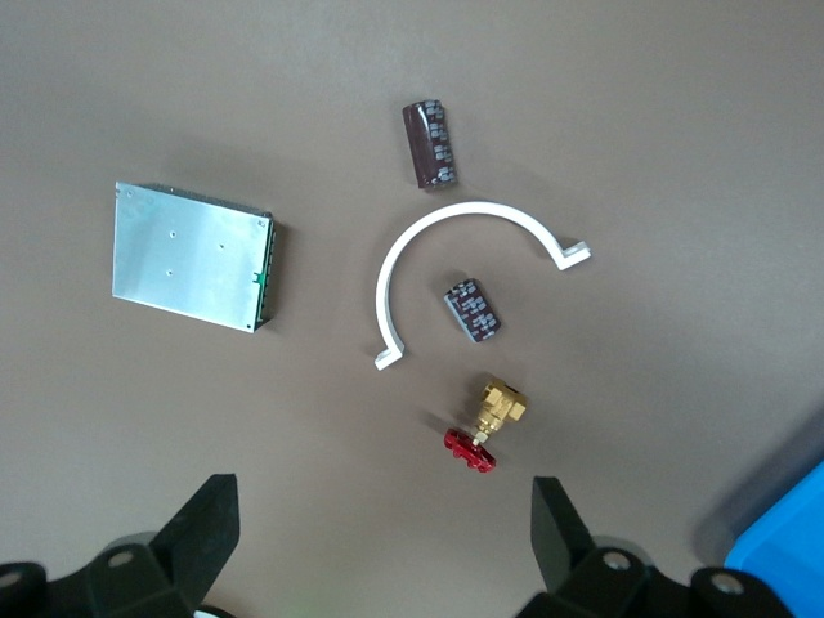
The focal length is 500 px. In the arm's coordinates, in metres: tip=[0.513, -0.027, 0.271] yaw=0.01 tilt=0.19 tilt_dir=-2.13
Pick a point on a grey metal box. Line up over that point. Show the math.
Grey metal box: at (193, 254)
Where the gripper would land: (437, 307)
Error right in the picture ≈ -0.196 m
Error up in the picture ≈ 0.052 m
Picture right, in the arm's axes = (cos(yaw), sin(yaw)) = (cos(0.01), sin(0.01)) = (1.000, 0.010)
Picture up, in the arm's axes = (-sin(yaw), cos(yaw)) = (-0.010, 1.000)
Move = error right × picture right + error up × picture up = -0.196 × (1.000, 0.010) + 0.052 × (-0.010, 1.000) = (-0.197, 0.050) m
Target = tip + move = (0.513, -0.027) + (-0.197, 0.050) = (0.316, 0.023) m
Distance to move = √((-0.197)² + 0.050²) = 0.203 m
Lined up already (within 0.02 m)? 0.203 ≥ 0.02, so no
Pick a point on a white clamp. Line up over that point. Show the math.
White clamp: at (576, 254)
Where the gripper would land: (437, 307)
Error right in the picture ≈ 0.110 m
Error up in the picture ≈ 0.049 m
Picture right, in the arm's axes = (cos(yaw), sin(yaw)) = (cos(0.01), sin(0.01)) = (1.000, 0.010)
Picture up, in the arm's axes = (-sin(yaw), cos(yaw)) = (-0.010, 1.000)
Move = error right × picture right + error up × picture up = 0.110 × (1.000, 0.010) + 0.049 × (-0.010, 1.000) = (0.110, 0.050) m
Target = tip + move = (0.513, -0.027) + (0.110, 0.050) = (0.623, 0.023) m
Distance to move = √(0.110² + 0.050²) = 0.121 m
Lined up already (within 0.02 m)? 0.121 ≥ 0.02, so no
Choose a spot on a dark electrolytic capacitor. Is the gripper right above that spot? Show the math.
Dark electrolytic capacitor: at (425, 119)
Where the gripper would land: (437, 307)
Error right in the picture ≈ -0.005 m
Error up in the picture ≈ 0.150 m
Picture right, in the arm's axes = (cos(yaw), sin(yaw)) = (cos(0.01), sin(0.01)) = (1.000, 0.010)
Picture up, in the arm's axes = (-sin(yaw), cos(yaw)) = (-0.010, 1.000)
Move = error right × picture right + error up × picture up = -0.005 × (1.000, 0.010) + 0.150 × (-0.010, 1.000) = (-0.007, 0.150) m
Target = tip + move = (0.513, -0.027) + (-0.007, 0.150) = (0.506, 0.123) m
Distance to move = √((-0.007)² + 0.150²) = 0.150 m
Lined up (within 0.02 m)? 0.150 ≥ 0.02, so no
